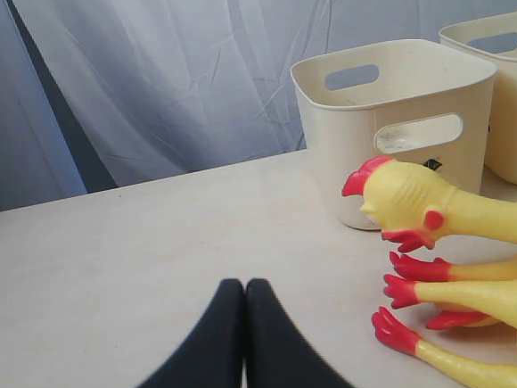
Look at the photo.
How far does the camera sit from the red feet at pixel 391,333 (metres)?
Looks like 0.322 m.
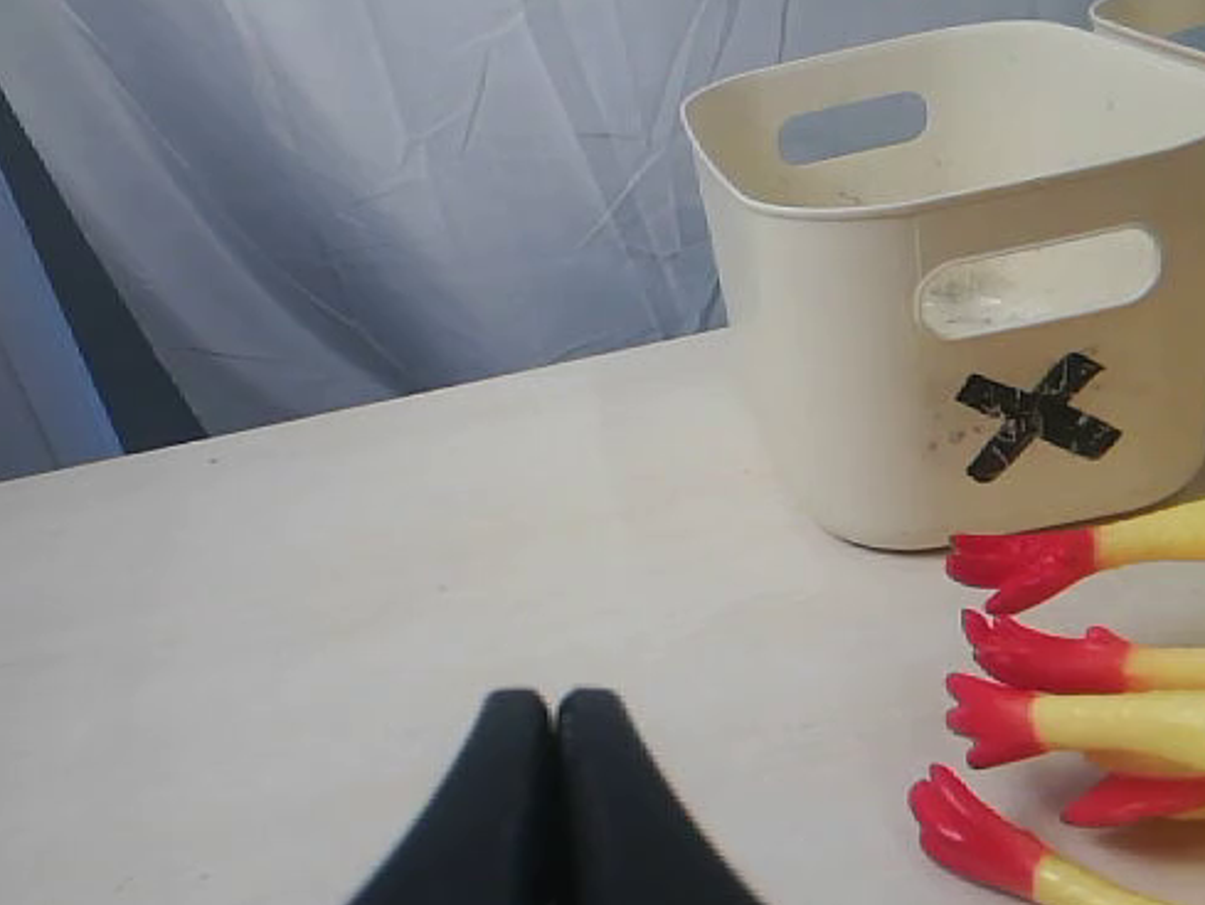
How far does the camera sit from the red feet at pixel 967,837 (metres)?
Looks like 0.322 m.
